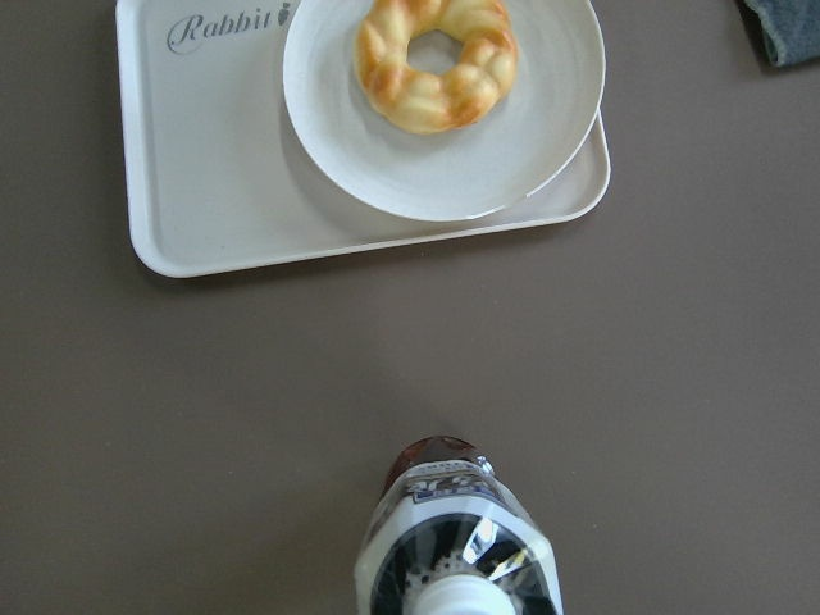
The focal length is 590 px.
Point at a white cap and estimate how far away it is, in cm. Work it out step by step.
Location: (459, 595)
Opposite edges: (419, 594), (506, 594)
Size in the image = 506 − 419 = 87 px
Physical size ≈ 2.7 cm
Distance from the camera = focal length × physical size / size in the image = 590 × 2.7 / 87 = 18.3 cm
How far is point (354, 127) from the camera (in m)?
0.389
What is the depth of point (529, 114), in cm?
38.4
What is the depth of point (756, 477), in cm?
35.2
